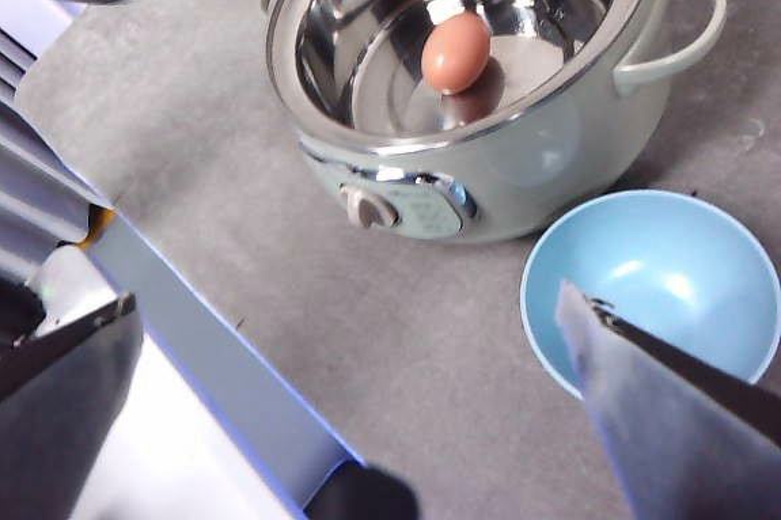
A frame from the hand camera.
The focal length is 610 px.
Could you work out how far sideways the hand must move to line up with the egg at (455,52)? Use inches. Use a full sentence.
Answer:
Lining my fingers up with the egg at (455,52) takes a sideways move of 2.6 inches to the right.
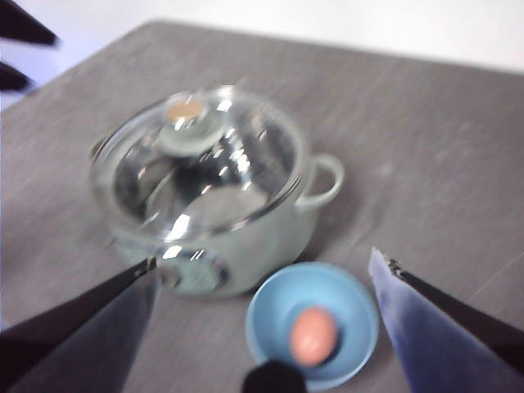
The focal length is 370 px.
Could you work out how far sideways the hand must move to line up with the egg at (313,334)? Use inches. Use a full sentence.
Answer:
Lining my fingers up with the egg at (313,334) takes a sideways move of 1.7 inches to the right.
